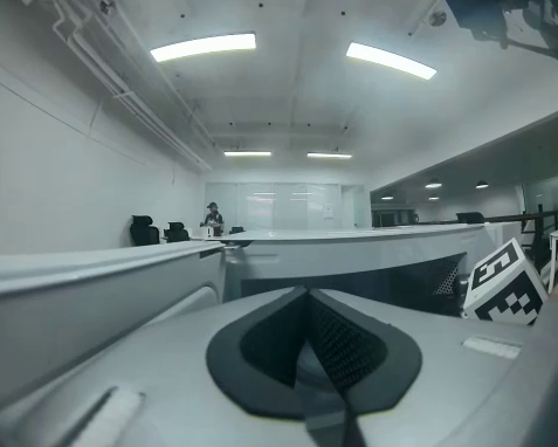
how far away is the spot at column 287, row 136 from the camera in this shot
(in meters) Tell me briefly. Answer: I'd say 5.11 metres.
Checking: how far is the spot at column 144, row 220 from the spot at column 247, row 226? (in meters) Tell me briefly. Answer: Just about 3.33 metres.
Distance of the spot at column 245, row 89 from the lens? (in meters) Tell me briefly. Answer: That's 3.16 metres.
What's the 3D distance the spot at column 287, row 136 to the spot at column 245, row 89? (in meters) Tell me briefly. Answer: I'd say 2.20 metres.
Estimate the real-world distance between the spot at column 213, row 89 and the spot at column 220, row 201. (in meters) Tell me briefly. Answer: Roughly 3.38 metres in a straight line.
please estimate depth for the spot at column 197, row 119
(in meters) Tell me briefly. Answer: The spot at column 197, row 119 sits about 3.18 metres away.
